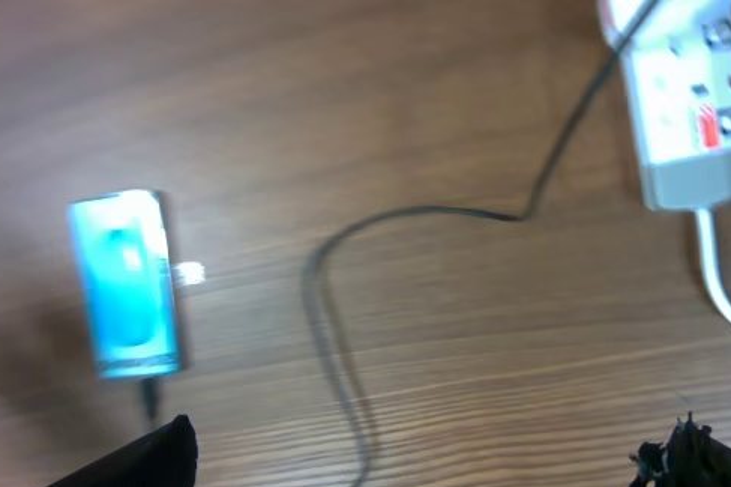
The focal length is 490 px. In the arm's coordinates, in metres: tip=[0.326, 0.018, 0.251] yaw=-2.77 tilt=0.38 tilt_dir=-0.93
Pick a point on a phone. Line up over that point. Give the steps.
Phone: at (120, 238)
Going straight down, the gripper lands at: (470, 294)
Gap right in the picture ≈ -0.273 m
Gap up in the picture ≈ 0.039 m
Picture right, in the arm's axes = (cos(yaw), sin(yaw)) = (cos(-2.77), sin(-2.77)) = (-0.932, -0.363)
Picture up, in the arm's axes = (-sin(yaw), cos(yaw)) = (0.363, -0.932)
Move = gap right × picture right + gap up × picture up = -0.273 × (-0.932, -0.363) + 0.039 × (0.363, -0.932) = (0.269, 0.063) m
Goal = tip + move = (0.326, 0.018) + (0.269, 0.063) = (0.595, 0.081) m
Distance to move = √(0.269² + 0.063²) = 0.276 m
Lined up before moving (within 0.02 m)? 0.276 ≥ 0.02, so no
